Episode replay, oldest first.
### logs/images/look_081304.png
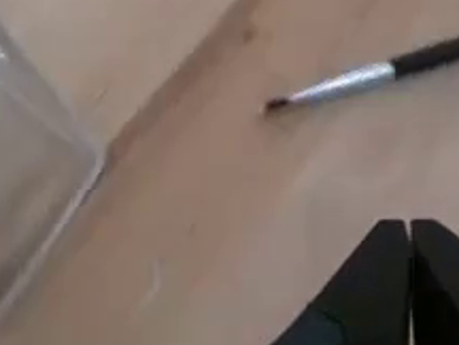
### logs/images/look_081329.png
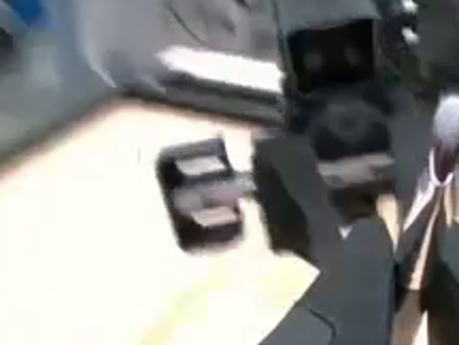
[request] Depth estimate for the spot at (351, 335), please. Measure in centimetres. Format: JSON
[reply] {"value_cm": 6.8}
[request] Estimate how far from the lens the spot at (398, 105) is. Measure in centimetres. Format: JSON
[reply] {"value_cm": 31.6}
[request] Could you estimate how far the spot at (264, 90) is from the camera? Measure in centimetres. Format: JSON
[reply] {"value_cm": 85.3}
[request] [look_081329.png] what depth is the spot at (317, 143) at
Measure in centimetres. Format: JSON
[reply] {"value_cm": 32.0}
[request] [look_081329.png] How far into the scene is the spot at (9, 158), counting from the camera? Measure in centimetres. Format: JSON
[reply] {"value_cm": 73.8}
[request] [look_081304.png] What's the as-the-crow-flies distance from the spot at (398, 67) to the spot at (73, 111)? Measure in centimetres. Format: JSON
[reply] {"value_cm": 9.2}
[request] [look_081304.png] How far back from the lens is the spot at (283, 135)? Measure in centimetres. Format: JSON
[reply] {"value_cm": 19.2}
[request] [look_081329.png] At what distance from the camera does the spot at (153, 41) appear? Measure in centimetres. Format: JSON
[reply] {"value_cm": 360.3}
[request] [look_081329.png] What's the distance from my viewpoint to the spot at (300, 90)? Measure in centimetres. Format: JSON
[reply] {"value_cm": 33.0}
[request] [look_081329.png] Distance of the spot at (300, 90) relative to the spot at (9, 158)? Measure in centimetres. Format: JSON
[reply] {"value_cm": 47.9}
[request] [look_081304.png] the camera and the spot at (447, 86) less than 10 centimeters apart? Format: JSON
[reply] {"value": false}
